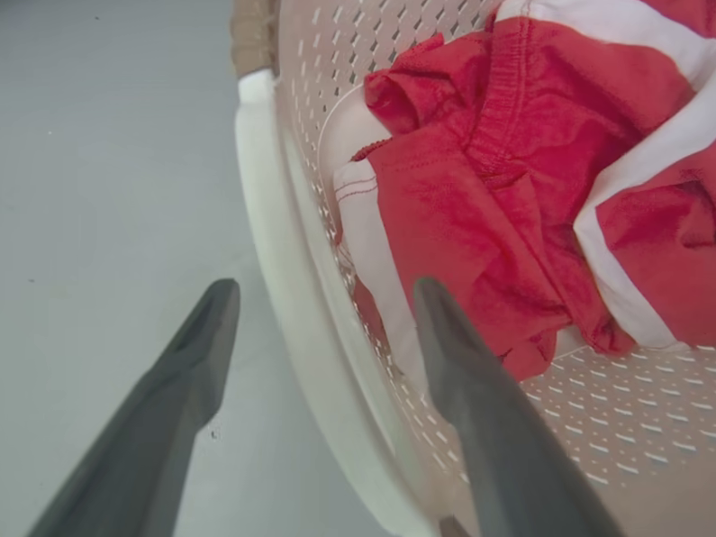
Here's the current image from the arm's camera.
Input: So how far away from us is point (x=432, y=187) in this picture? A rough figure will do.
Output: 21 cm
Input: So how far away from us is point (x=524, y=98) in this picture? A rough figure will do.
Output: 21 cm
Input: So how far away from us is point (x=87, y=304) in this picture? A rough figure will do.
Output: 25 cm
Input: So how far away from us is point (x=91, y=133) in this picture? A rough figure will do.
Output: 25 cm
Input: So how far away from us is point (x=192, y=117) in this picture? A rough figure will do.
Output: 25 cm
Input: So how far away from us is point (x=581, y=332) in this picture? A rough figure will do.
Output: 25 cm
